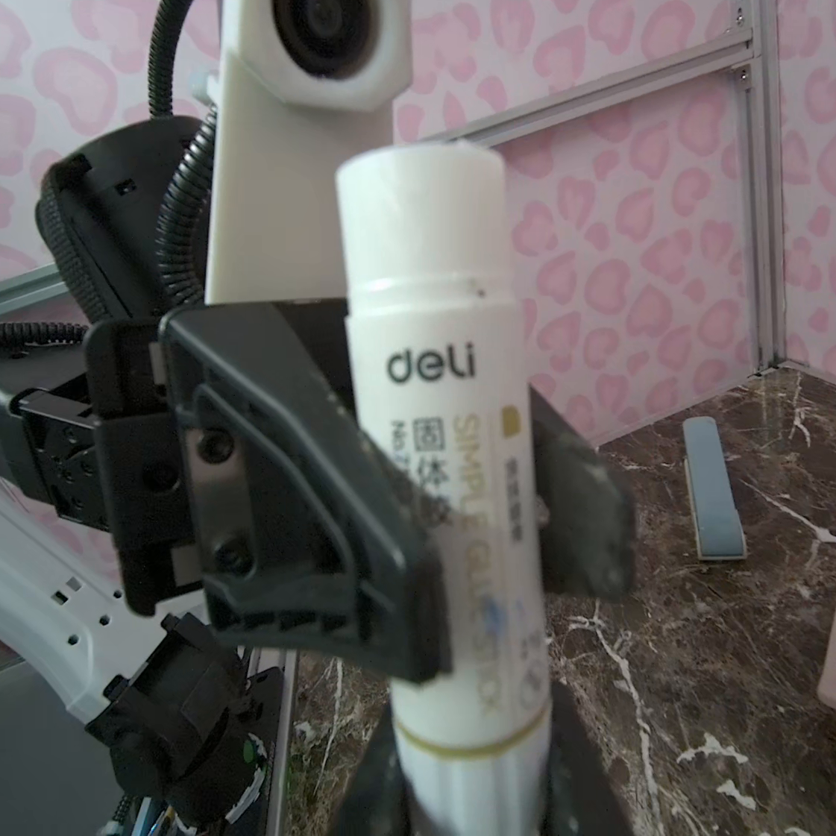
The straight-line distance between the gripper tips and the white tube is 2.7 inches.
